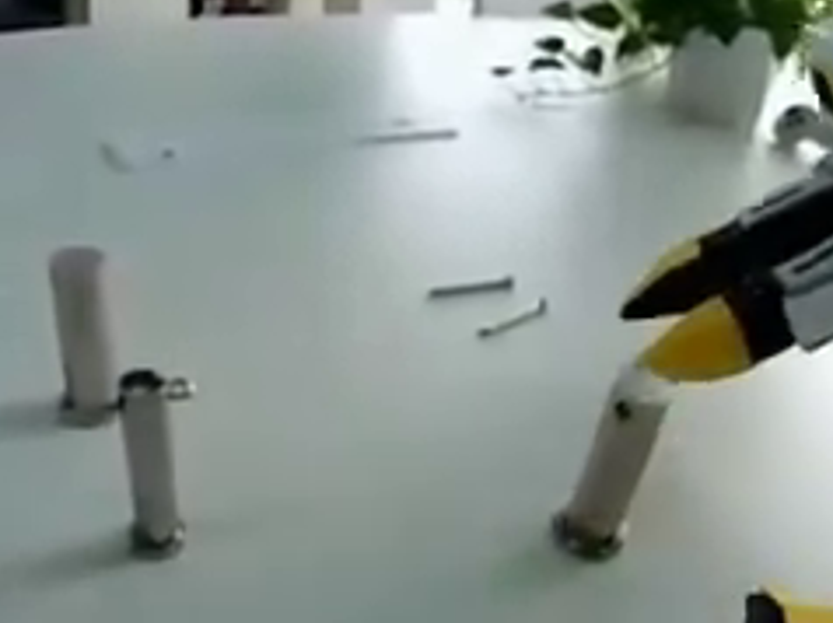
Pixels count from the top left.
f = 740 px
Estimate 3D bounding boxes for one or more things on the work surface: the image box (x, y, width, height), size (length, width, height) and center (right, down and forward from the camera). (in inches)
1. white cylinder: [119, 371, 67, 185], [0.6, 0.4, 2.5], [-2.9, 1.9, 7.8] in

